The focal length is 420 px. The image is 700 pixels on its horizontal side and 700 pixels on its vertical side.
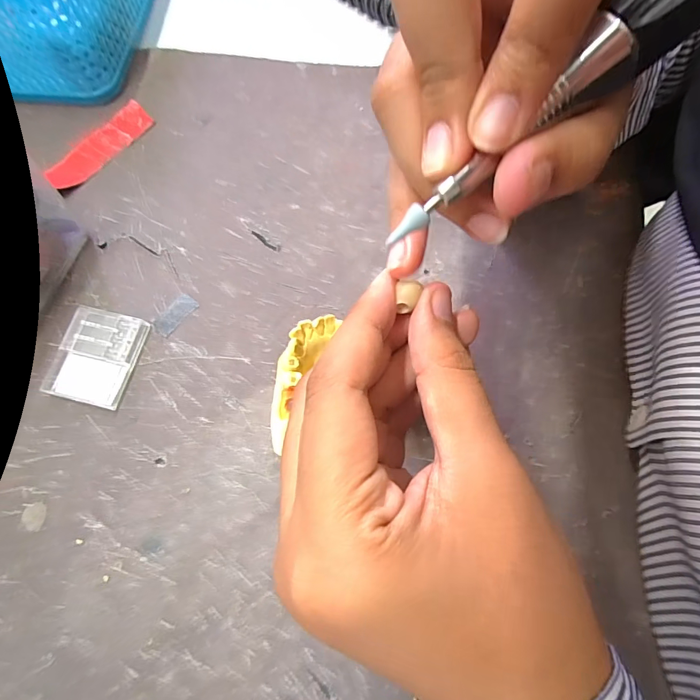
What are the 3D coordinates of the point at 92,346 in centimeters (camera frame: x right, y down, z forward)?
(-12.1, -0.2, 19.8)

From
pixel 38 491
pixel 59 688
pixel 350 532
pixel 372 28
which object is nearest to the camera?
pixel 350 532

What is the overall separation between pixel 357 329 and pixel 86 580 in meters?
0.160

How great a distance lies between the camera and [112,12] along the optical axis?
23.7 cm

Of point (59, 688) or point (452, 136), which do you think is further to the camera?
point (59, 688)

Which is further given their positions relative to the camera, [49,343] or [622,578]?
[49,343]

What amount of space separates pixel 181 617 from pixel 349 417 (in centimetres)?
13.4

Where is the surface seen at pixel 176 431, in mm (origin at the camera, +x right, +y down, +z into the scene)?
(-79, 37, 192)

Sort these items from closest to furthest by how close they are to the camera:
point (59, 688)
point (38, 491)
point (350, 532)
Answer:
1. point (350, 532)
2. point (59, 688)
3. point (38, 491)

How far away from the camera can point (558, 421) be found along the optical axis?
0.193 meters

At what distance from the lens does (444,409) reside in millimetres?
109

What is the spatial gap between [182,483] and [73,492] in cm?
4.7

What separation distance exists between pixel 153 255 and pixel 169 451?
10.1 cm

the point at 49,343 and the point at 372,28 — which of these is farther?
the point at 372,28

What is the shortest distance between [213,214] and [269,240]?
1.36 inches

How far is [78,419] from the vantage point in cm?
19.3

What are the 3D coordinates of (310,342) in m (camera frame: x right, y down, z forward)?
(-0.017, -0.003, 0.181)

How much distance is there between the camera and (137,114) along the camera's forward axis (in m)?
0.244

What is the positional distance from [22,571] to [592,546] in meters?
0.237

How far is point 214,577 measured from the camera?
174 mm

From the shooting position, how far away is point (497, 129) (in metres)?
0.094

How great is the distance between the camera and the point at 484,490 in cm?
9.9

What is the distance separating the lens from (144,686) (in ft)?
0.531
